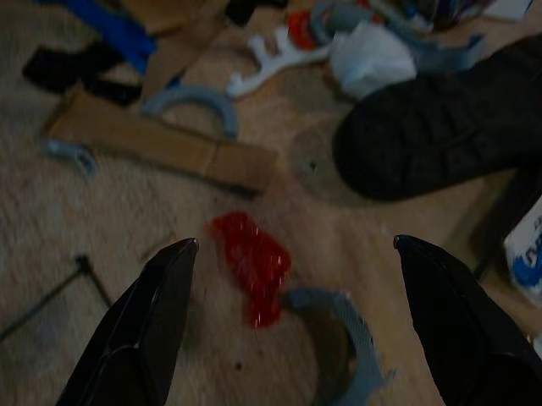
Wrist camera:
(1) Find the depth of the red scrap located at (251, 261). Measure in mm. Roughly is fine. Just the number.
Solution: 195
(2) Find the depth of point (333, 301). Measure in mm. Roughly is fine. Just the number.
Solution: 175
(3) Camera distance of point (457, 112)? Measure in mm. Roughly is fine. Just the number.
Solution: 203
(4) between point (348, 41) and point (351, 295) which is further from camera
Solution: point (348, 41)
(5) Given 100 mm, is point (229, 151) nearer the camera than that? Reply YES or NO.
Solution: NO.
(6) How far from the camera would you say point (35, 85) is? Measure in mm. Roughly is fine. Just the number.
Solution: 238
(7) Roughly how far is point (457, 112) from the red scrap located at (251, 261) in the actual scene? Measure in mm. Roughly is fine. Just the number.
Solution: 149
